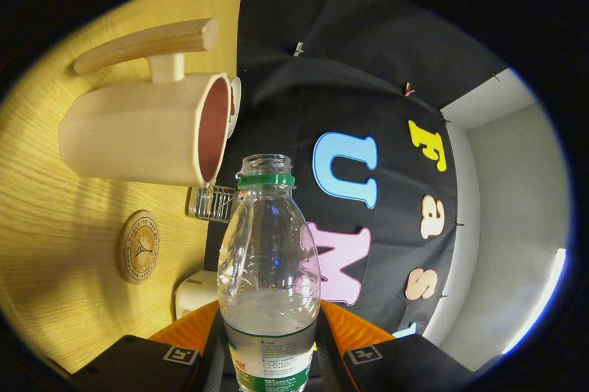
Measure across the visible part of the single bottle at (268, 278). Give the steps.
Actual size ≈ 5.3 cm
Opposite edges: (217, 278), (319, 278)
Size in the image = 319 − 217 = 102 px
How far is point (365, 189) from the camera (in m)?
0.760
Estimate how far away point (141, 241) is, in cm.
20.6
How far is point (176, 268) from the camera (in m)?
0.323
